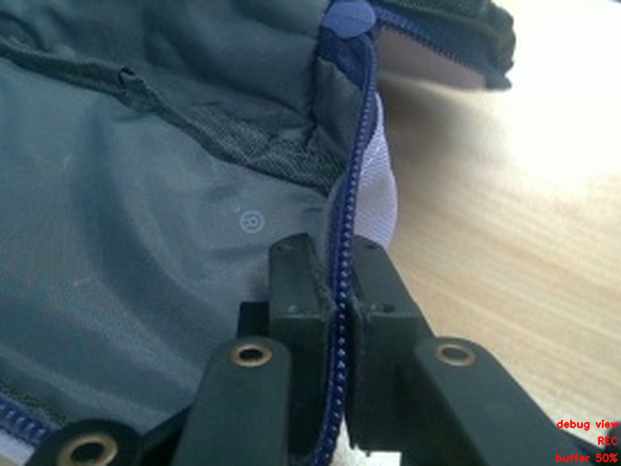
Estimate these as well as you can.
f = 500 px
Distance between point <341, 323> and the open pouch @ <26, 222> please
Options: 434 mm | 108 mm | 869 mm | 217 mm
108 mm
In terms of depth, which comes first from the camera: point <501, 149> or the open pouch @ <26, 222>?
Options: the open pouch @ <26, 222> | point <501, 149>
the open pouch @ <26, 222>
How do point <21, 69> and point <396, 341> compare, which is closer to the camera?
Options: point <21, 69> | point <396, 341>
point <396, 341>
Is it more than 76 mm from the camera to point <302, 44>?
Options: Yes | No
Yes
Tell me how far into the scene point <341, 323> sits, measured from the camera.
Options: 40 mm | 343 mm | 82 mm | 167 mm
82 mm
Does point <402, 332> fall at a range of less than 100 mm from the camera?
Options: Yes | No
Yes
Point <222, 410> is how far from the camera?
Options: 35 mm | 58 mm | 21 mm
58 mm
